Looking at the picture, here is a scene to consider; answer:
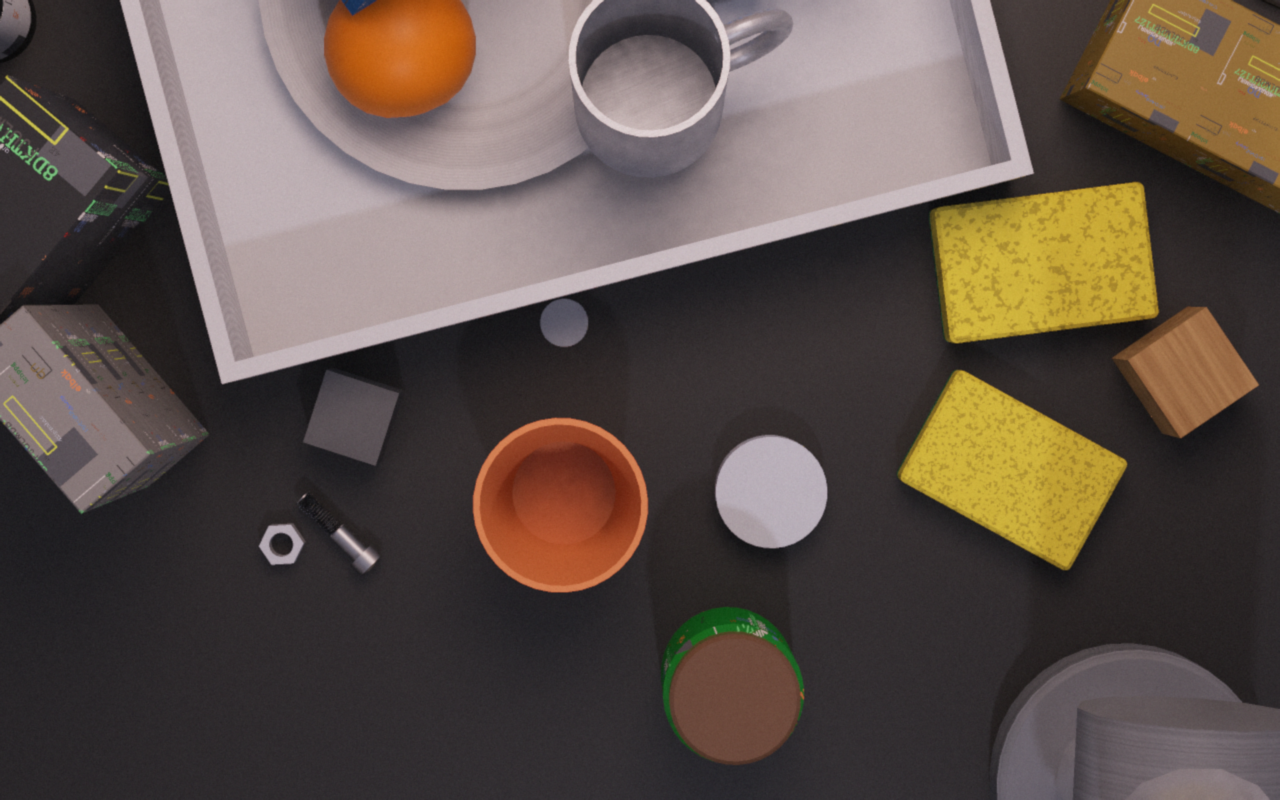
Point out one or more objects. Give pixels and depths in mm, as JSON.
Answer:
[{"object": "coin", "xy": [564, 322], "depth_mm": 1423}, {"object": "nut", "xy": [272, 553], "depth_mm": 1418}]

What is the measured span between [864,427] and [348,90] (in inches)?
12.16

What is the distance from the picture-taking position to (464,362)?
1.425m

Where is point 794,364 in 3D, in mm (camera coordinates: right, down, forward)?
(78, -18, 1427)

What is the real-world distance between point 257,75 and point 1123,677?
52.5 centimetres

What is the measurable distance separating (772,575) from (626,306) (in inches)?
6.09

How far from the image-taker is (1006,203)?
1.392 m

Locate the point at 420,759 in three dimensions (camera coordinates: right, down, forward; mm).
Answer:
(-111, 182, 1432)

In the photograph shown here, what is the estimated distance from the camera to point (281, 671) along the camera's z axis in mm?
1430

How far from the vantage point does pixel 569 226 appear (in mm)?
1420

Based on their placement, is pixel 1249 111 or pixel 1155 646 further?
pixel 1155 646

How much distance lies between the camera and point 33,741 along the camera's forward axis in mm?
1431

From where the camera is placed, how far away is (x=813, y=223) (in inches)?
53.11

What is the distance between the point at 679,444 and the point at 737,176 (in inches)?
5.43

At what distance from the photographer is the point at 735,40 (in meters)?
1.306

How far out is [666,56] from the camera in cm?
139.4
